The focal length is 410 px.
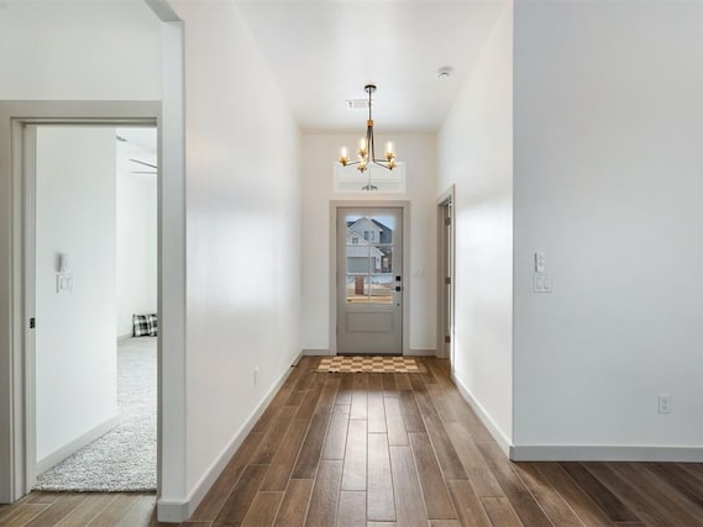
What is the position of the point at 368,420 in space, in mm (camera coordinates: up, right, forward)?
(-1229, 139, 3177)

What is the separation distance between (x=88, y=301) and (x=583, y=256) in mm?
3295

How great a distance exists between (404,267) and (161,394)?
12.4 feet

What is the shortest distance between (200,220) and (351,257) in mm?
3394

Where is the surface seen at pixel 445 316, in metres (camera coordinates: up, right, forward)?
(-0.69, 1.22, 5.21)

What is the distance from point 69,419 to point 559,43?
12.9ft

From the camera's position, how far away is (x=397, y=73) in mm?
3605

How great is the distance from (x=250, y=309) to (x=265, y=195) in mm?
1022

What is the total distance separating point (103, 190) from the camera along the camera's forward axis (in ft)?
9.76

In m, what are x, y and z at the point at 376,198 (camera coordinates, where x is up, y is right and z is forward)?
(0.86, 0.33, 5.35)

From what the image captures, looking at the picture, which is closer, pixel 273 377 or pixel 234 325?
pixel 234 325

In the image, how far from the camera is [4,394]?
223 centimetres

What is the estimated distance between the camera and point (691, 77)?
8.06ft

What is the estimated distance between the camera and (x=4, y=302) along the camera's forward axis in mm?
2232

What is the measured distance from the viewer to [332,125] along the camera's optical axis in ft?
16.6

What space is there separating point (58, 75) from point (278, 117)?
1947 mm

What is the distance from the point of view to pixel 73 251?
8.97 ft

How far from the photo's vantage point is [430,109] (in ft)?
14.6

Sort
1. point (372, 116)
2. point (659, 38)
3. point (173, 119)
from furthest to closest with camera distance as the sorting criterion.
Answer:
point (372, 116)
point (659, 38)
point (173, 119)

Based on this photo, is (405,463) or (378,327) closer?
(405,463)

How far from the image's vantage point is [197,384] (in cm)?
214

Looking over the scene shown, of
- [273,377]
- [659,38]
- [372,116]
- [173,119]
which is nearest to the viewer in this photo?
[173,119]

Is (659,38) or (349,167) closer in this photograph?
(659,38)
